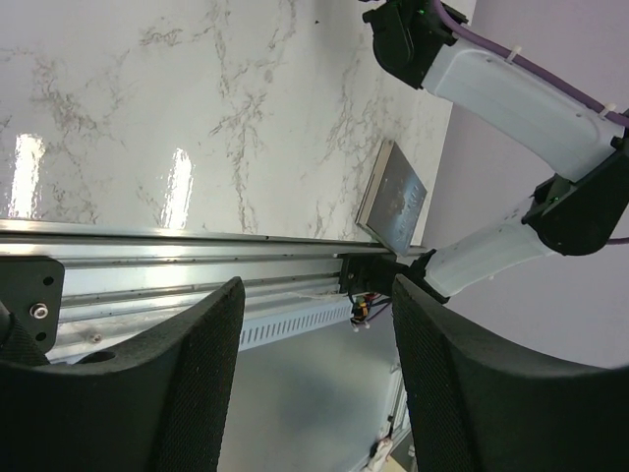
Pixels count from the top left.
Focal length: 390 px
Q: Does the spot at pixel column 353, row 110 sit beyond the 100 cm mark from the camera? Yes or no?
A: no
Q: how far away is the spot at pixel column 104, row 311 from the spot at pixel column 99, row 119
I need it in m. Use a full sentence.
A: The segment joining the spot at pixel column 99, row 119 and the spot at pixel column 104, row 311 has a length of 0.149 m.
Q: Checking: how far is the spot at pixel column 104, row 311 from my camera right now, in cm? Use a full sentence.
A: The camera sees the spot at pixel column 104, row 311 at a depth of 30.7 cm.
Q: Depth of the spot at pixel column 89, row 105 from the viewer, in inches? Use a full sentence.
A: Along the camera's viewing axis, the spot at pixel column 89, row 105 is 10.6 in out.
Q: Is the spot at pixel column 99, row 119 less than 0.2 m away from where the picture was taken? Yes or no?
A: no
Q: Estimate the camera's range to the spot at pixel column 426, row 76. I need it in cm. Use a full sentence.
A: In this image, the depth of the spot at pixel column 426, row 76 is roughly 38.3 cm.
